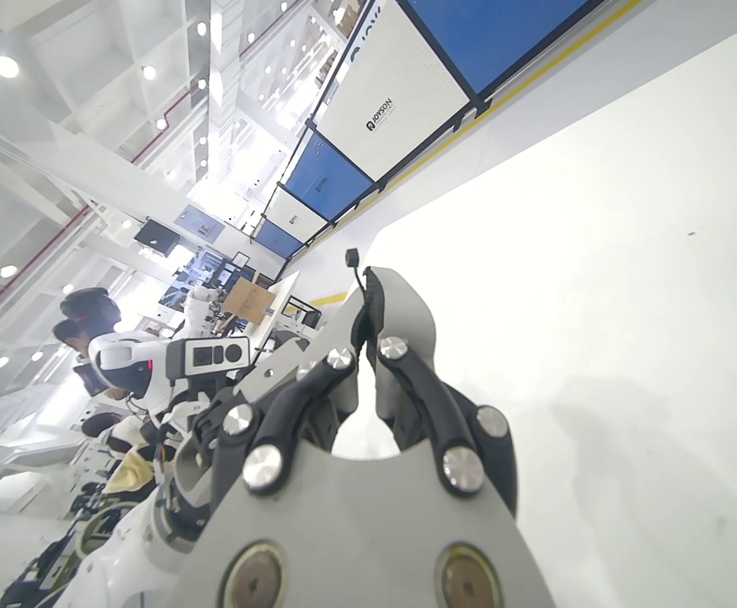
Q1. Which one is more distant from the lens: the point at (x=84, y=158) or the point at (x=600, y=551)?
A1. point at (x=84, y=158)

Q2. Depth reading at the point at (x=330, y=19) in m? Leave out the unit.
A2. 4.3

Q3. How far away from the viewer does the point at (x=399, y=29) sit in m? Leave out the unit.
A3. 1.8

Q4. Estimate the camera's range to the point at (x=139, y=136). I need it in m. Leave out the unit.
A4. 4.2

